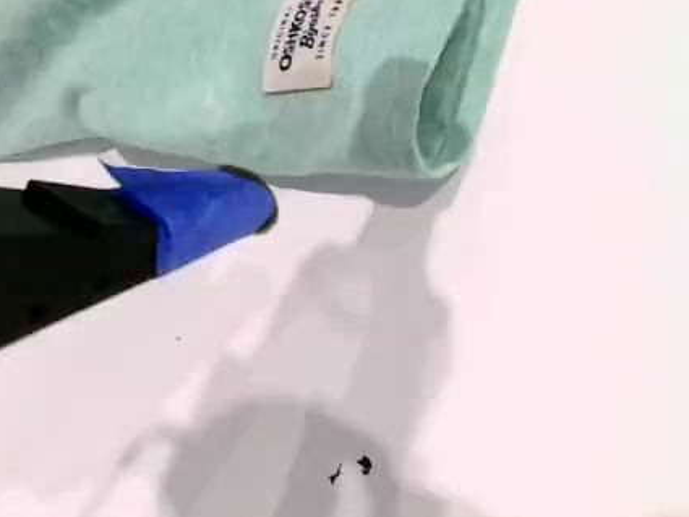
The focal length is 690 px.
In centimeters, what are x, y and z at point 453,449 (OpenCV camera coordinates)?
(2.1, 4.0, 13.6)

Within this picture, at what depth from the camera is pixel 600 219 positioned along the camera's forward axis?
0.13 m

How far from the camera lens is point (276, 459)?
15.6cm

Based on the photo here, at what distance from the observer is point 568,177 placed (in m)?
0.13

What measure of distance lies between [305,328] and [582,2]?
0.09 m

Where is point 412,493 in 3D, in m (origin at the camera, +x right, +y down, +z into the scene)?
(0.013, 0.050, 0.139)

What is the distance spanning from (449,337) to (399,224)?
0.03 m

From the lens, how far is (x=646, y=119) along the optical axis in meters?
0.13

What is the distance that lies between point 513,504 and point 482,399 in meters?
0.02

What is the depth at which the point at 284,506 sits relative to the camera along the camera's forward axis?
15.4cm

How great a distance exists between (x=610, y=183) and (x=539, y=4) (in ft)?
0.14

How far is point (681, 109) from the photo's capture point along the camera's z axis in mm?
124

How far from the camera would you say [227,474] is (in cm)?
16.2

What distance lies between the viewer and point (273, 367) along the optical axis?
15.9 centimetres
